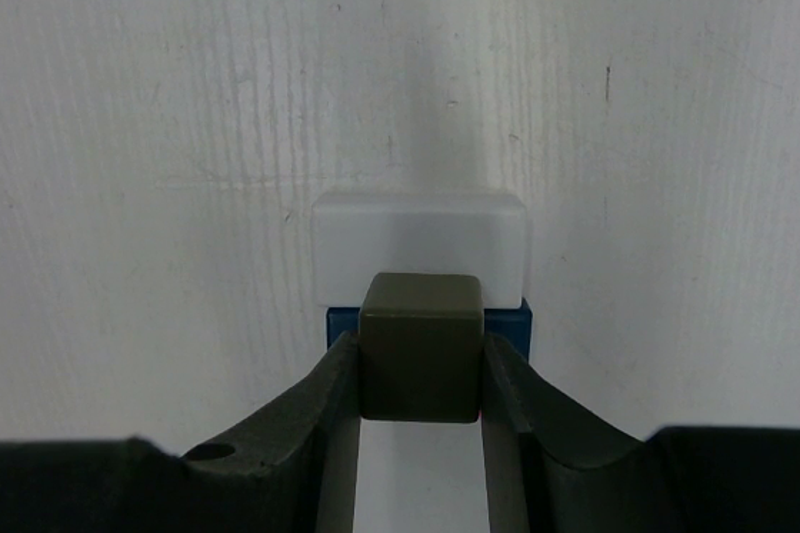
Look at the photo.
From the gripper's point of view, is the white block at column 369, row 235 at most 10 millimetres off center from its aim line?
Answer: no
Is the perpendicular distance from the blue block at column 512, row 325 to the gripper's pointing axis at most 40 millimetres?
Answer: yes
